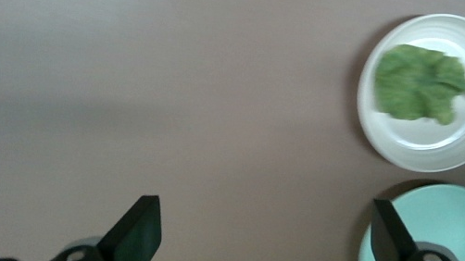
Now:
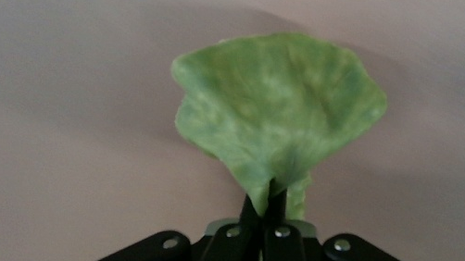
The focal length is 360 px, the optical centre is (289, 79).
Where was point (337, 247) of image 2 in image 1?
on the gripper
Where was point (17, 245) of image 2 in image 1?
[36, 133]
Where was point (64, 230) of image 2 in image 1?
[62, 114]
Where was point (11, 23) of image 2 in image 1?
[13, 6]
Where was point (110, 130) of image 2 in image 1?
[76, 47]
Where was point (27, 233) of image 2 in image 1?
[40, 123]
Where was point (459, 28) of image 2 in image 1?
out of view
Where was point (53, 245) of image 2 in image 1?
[57, 126]
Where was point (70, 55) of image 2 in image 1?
[47, 14]
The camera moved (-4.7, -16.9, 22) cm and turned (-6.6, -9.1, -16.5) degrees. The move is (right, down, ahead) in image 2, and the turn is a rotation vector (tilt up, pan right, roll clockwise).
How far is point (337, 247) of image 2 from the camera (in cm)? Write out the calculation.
In image 1: it moves with the camera, so can't triangulate
Depth by eye ≈ 10.8 cm
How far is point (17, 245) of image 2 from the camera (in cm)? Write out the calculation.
In image 1: (36, 133)
Lens distortion: small
Corrected for the turn = (36, 133) rotated by (6.6, 9.1, 16.5) degrees = (114, 29)
Shift in y = 29 - 245 = -216 px
Pixels from centre = 29 - 79 = -50 px
Depth = (focal length · move down - pixels from centre · move ahead) / shift = (360 · (-16.9) - (-50) · 22) / (-216) = (-6084 - (-1100)) / (-216) = -4984 / (-216) = 23.1 cm
